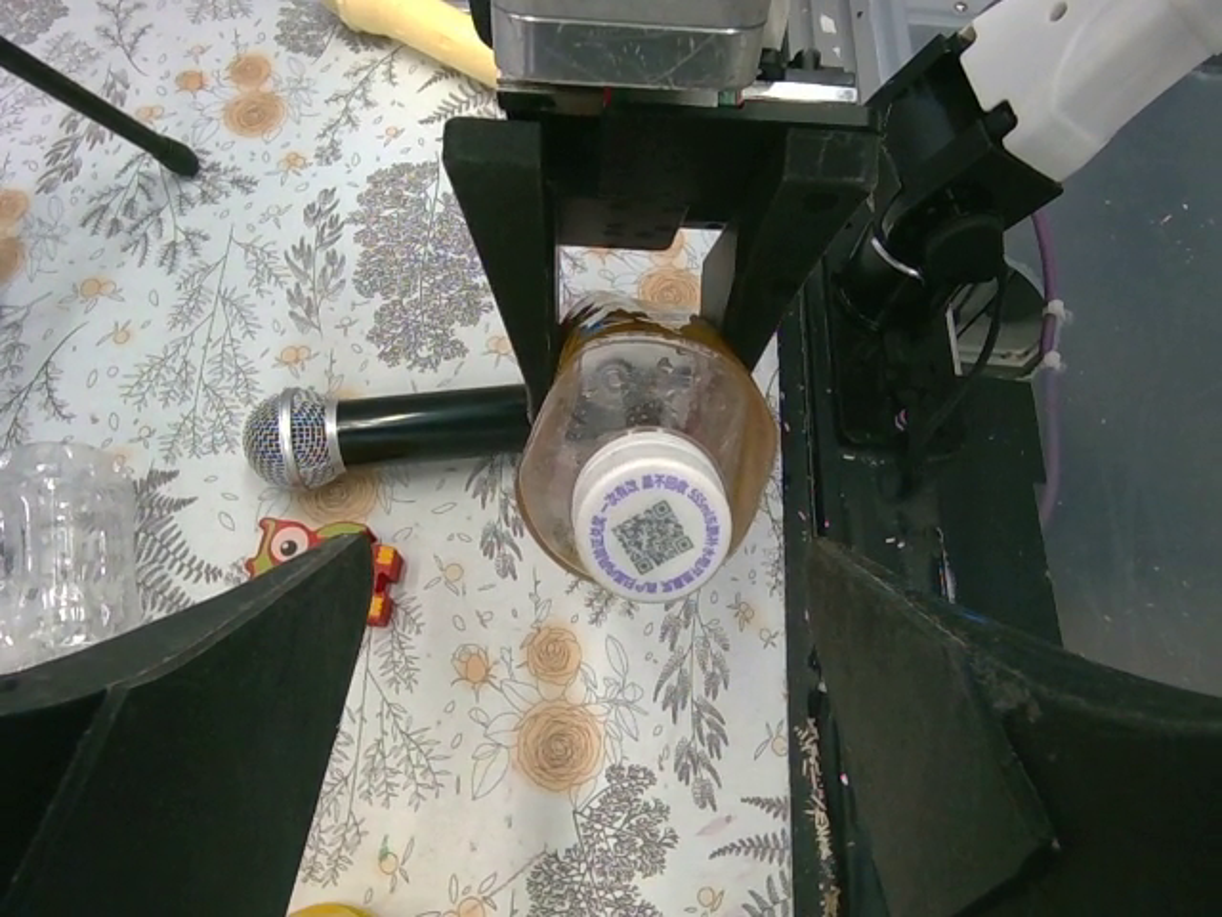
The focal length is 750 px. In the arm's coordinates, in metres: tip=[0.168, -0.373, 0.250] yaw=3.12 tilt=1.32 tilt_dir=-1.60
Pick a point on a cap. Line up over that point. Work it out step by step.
Cap: at (652, 507)
Where the gripper would land: (589, 556)
Offset right in the image: about 0.011 m
Offset up in the image: about 0.004 m
Image right, in the arm's axes = (cos(yaw), sin(yaw)) = (cos(3.12), sin(3.12)) = (-1.000, 0.022)
Image up, in the arm's axes = (-sin(yaw), cos(yaw)) = (-0.022, -1.000)
Move = offset right * image right + offset up * image up = 0.011 * (-1.000, 0.022) + 0.004 * (-0.022, -1.000) = (-0.011, -0.004) m
Goal = tip + move = (0.168, -0.373) + (-0.011, -0.004) = (0.157, -0.377) m
Length of the move = sqrt((-0.011)^2 + (-0.004)^2) = 0.012 m
Lined up before moving (within 0.02 m)? 0.012 < 0.02, so yes
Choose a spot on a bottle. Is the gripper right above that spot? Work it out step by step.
Bottle: at (652, 447)
Where the gripper would land: (589, 556)
Offset right in the image: about 0.011 m
Offset up in the image: about 0.014 m
Image right, in the arm's axes = (cos(yaw), sin(yaw)) = (cos(3.12), sin(3.12)) = (-1.000, 0.022)
Image up, in the arm's axes = (-sin(yaw), cos(yaw)) = (-0.022, -1.000)
Move = offset right * image right + offset up * image up = 0.011 * (-1.000, 0.022) + 0.014 * (-0.022, -1.000) = (-0.011, -0.014) m
Goal = tip + move = (0.168, -0.373) + (-0.011, -0.014) = (0.157, -0.387) m
Length of the move = sqrt((-0.011)^2 + (-0.014)^2) = 0.018 m
Lined up (within 0.02 m)? 0.018 < 0.02, so yes
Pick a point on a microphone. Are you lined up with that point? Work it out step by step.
Microphone: at (302, 438)
Where the gripper would land: (589, 556)
Offset right in the image: about -0.131 m
Offset up in the image: about 0.114 m
Image right, in the arm's axes = (cos(yaw), sin(yaw)) = (cos(3.12), sin(3.12)) = (-1.000, 0.022)
Image up, in the arm's axes = (-sin(yaw), cos(yaw)) = (-0.022, -1.000)
Move = offset right * image right + offset up * image up = -0.131 * (-1.000, 0.022) + 0.114 * (-0.022, -1.000) = (0.128, -0.117) m
Goal = tip + move = (0.168, -0.373) + (0.128, -0.117) = (0.296, -0.490) m
Length of the move = sqrt(0.128^2 + (-0.117)^2) = 0.173 m
Lined up (within 0.02 m)? 0.173 >= 0.02, so no
